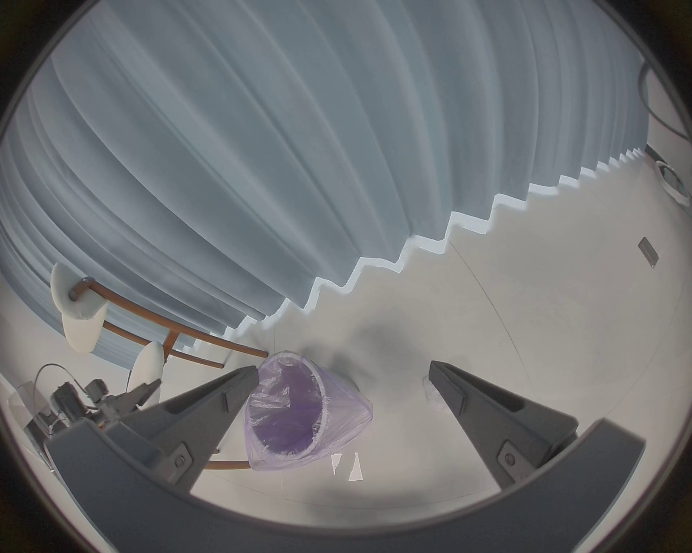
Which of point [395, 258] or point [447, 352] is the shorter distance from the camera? Looking at point [395, 258] and point [447, 352], the camera sits closer to point [447, 352].
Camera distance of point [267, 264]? In camera coordinates, point [267, 264] has a depth of 56.4 cm.
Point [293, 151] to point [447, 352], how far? Between point [293, 151] and point [447, 352], the distance is 64.8 cm.
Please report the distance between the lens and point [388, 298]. Point [388, 298] lies at roughly 61.1 cm from the camera.
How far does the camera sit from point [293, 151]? The distance between the camera and point [293, 151] comes out to 38.7 cm.
